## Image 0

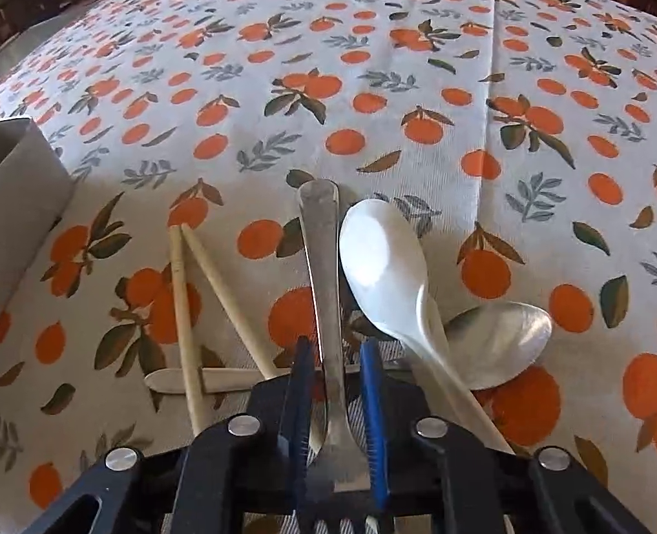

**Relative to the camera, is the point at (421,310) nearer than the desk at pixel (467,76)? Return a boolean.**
true

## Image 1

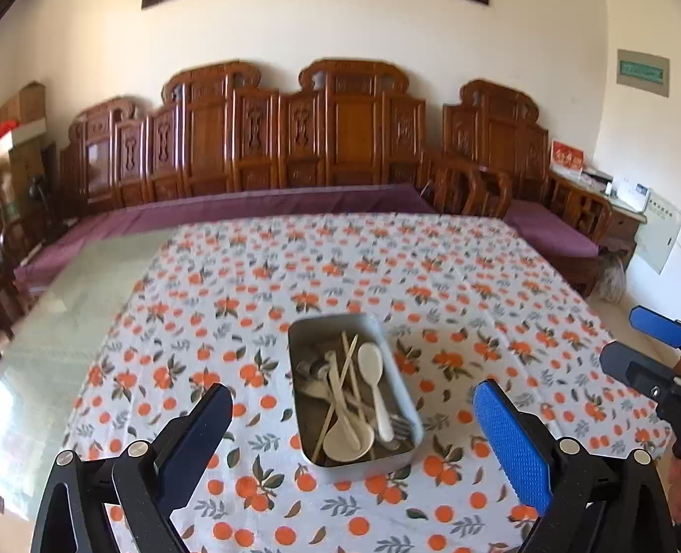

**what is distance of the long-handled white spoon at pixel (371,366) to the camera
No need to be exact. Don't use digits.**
three hundred eighty-two millimetres

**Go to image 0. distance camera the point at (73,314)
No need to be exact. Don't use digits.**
one hundred fifty-nine millimetres

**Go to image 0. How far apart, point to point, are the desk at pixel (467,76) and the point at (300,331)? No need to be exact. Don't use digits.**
one hundred ninety-five millimetres

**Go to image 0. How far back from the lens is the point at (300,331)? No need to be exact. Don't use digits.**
one hundred forty-three millimetres

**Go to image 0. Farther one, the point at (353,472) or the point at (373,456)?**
the point at (353,472)

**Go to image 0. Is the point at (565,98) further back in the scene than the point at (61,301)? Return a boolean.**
true

